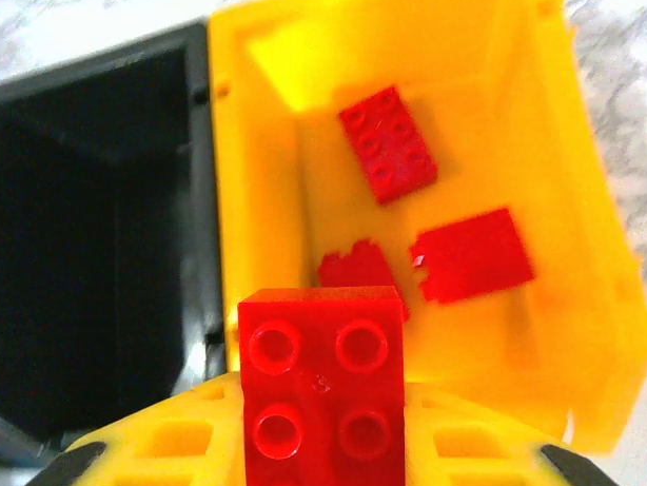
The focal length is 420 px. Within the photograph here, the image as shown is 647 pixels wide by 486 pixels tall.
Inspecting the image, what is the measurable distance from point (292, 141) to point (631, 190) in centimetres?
15.9

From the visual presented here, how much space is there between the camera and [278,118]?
0.198m

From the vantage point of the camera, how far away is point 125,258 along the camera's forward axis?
0.803ft

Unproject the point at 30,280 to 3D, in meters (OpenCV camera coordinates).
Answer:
(-0.141, 0.018, 0.197)

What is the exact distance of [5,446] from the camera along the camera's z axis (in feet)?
0.603

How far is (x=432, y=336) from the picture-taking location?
0.193 meters

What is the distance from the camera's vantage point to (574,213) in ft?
0.403

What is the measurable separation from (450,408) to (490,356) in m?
0.124

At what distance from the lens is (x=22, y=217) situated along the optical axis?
19.9cm

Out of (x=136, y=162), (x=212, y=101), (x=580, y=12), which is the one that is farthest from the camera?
(x=136, y=162)

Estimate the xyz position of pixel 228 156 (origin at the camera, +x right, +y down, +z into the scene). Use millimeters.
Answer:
(-34, -31, 150)

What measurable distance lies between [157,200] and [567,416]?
0.227 m

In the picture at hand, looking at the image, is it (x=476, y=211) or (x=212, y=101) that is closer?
(x=212, y=101)

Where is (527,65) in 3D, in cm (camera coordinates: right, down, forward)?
(7.1, -6.2, 14.3)

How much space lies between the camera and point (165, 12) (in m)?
0.270

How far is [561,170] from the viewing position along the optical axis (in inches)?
5.01

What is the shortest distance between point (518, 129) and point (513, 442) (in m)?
0.137

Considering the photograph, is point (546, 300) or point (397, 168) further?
point (397, 168)

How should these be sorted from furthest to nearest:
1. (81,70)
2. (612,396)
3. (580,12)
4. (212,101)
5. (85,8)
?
(85,8), (580,12), (81,70), (212,101), (612,396)

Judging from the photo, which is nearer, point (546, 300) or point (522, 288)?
point (546, 300)

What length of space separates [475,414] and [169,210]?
213mm

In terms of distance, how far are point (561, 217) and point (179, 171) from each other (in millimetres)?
200

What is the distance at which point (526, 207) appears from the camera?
174mm
